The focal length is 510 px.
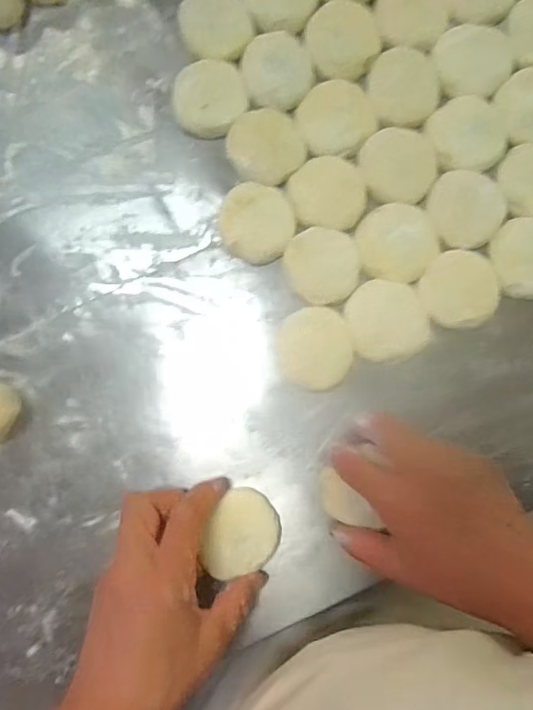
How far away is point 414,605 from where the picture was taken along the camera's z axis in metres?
0.385

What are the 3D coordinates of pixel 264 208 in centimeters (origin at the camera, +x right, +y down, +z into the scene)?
(-0.1, -11.2, 38.6)

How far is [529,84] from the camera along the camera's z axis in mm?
388

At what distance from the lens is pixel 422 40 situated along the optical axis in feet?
1.294

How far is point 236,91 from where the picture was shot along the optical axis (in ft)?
1.294

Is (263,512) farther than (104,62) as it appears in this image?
No

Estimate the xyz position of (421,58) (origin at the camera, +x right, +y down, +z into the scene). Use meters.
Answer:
(0.121, -0.232, 0.395)

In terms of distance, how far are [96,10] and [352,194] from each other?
0.868 ft

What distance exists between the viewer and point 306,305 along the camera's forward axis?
1.276ft

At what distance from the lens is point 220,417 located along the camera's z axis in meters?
0.390

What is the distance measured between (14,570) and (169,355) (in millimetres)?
201

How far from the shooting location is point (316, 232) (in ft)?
1.267

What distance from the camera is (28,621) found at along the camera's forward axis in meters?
0.381

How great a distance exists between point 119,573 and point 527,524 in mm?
253

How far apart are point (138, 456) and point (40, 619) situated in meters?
0.141

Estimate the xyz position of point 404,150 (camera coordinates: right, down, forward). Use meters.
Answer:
(0.107, -0.158, 0.391)

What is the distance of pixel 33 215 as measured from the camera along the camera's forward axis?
400 millimetres

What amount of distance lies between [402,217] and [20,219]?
0.299 m

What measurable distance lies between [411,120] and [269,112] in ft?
0.362
